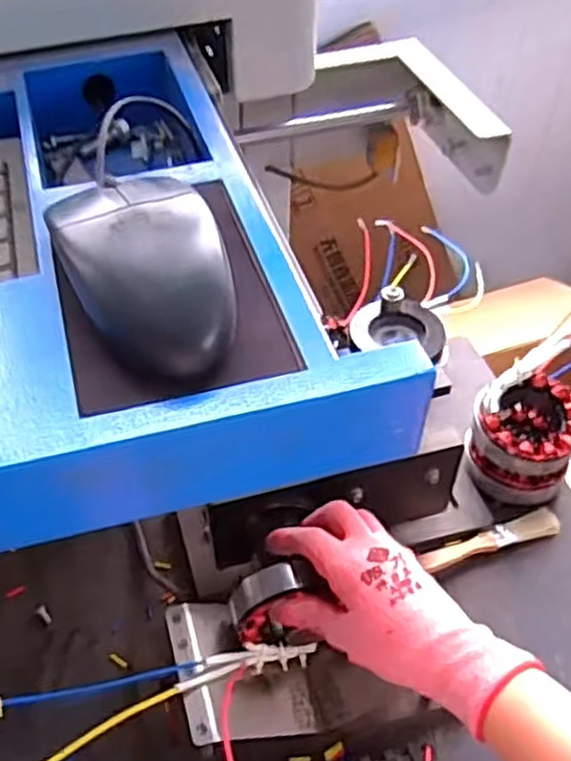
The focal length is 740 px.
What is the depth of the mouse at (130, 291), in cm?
27.4
